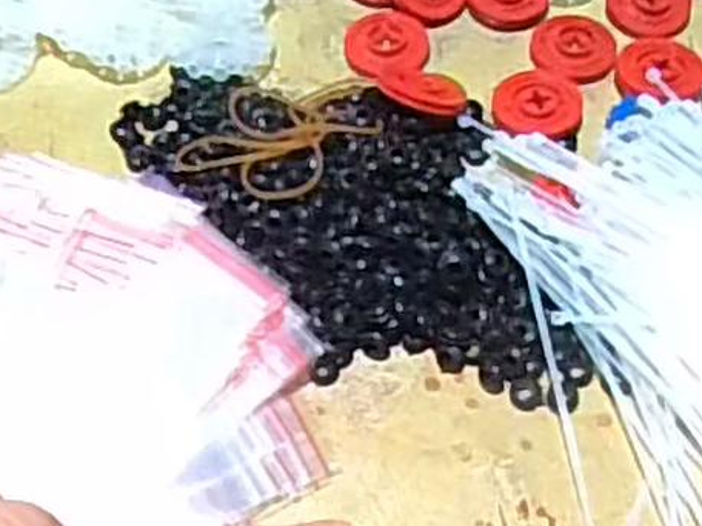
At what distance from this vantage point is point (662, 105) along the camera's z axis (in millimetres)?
372

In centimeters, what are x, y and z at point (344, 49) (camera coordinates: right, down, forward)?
(-0.3, -8.3, 41.1)

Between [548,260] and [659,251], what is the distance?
0.122ft

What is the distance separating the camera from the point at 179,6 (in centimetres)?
41.3

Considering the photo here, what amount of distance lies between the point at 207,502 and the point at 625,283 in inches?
5.84

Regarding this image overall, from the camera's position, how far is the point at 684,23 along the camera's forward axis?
0.41m

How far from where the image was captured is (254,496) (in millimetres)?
312

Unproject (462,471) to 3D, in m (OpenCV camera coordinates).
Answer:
(0.034, 0.063, 0.320)

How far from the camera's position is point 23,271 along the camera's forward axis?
0.34 metres

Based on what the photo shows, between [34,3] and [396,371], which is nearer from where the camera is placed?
[396,371]

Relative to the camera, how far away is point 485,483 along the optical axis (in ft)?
1.04

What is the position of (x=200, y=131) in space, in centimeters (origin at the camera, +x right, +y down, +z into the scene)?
(-5.4, -4.8, 38.2)

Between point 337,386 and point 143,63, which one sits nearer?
point 337,386

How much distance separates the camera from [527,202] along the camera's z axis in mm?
349

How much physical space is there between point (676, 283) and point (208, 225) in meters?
0.15

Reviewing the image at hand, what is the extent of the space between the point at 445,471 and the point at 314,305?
0.07 m

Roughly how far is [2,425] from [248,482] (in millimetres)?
77

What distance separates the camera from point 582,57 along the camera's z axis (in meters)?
0.40

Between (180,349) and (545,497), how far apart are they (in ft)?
0.39

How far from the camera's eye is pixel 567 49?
40.5 centimetres

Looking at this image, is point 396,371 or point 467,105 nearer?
point 396,371
